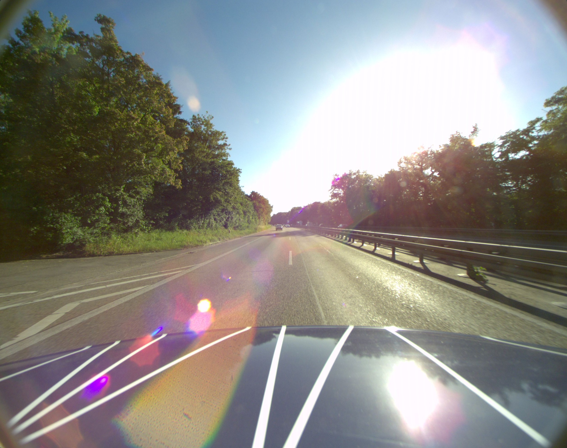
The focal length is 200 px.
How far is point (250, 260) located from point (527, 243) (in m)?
19.3

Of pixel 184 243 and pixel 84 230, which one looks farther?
pixel 184 243

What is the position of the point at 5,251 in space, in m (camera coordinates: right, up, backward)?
(-11.65, -1.07, -8.30)

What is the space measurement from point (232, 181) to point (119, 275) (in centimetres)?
1613

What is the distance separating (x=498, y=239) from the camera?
16797 mm

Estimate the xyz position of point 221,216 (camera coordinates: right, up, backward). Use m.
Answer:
(-9.65, 1.44, -30.65)

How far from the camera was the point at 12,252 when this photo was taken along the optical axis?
8377mm

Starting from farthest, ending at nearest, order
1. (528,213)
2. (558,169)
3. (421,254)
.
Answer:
1. (528,213)
2. (558,169)
3. (421,254)

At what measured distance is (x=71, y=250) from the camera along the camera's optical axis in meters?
9.81

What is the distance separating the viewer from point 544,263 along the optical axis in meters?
3.63

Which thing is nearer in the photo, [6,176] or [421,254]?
[421,254]

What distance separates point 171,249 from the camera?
43.6 ft

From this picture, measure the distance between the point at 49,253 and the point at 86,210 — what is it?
3810mm

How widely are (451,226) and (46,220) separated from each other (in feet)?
123

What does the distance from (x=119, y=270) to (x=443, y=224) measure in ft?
118

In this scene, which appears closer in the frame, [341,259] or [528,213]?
[341,259]

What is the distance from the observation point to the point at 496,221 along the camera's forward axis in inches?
882

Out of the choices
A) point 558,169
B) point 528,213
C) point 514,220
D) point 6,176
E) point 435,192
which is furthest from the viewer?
point 435,192

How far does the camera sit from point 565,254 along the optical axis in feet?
32.1

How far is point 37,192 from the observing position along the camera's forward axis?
848 cm

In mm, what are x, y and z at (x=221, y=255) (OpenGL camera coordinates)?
(-3675, -1725, -11594)

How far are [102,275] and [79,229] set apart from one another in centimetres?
505

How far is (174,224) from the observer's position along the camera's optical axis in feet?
57.1
